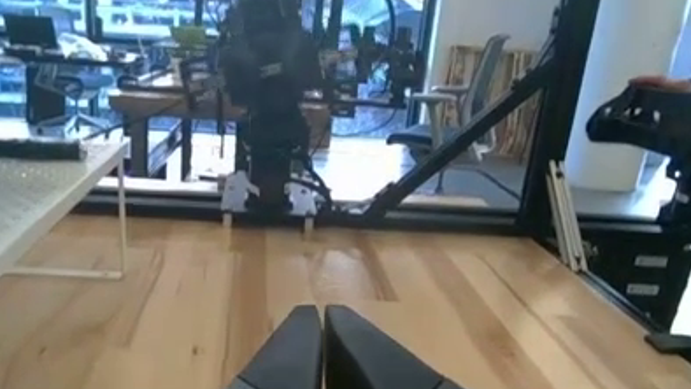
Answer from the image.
* **depth offset pixel <511, 18> relative to pixel <253, 39>:** 369.6 centimeters
* **closer to camera (pixel <81, 302> vs pixel <623, 65>):** Pixel <81, 302>
* **depth of pixel <398, 374>:** 7.5 centimeters
